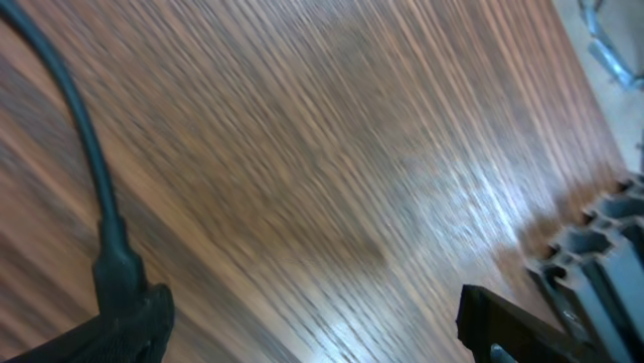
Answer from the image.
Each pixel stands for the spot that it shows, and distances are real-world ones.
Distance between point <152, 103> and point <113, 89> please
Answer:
approx 10 mm
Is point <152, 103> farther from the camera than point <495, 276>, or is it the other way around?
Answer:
My answer is point <495, 276>.
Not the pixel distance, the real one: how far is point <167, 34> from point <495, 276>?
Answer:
About 136 mm, straight-line.
